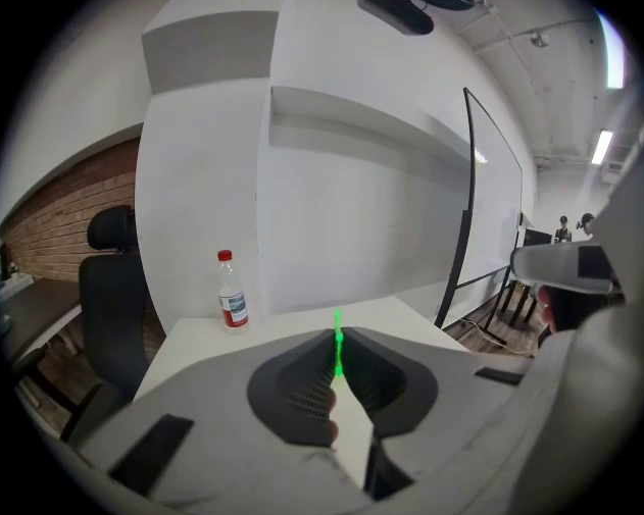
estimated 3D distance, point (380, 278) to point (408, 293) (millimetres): 279
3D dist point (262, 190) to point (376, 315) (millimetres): 588
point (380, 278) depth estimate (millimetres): 763
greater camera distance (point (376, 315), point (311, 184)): point (311, 184)
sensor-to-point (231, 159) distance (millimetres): 317
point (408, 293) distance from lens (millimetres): 863
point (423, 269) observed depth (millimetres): 845
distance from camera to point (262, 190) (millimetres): 511
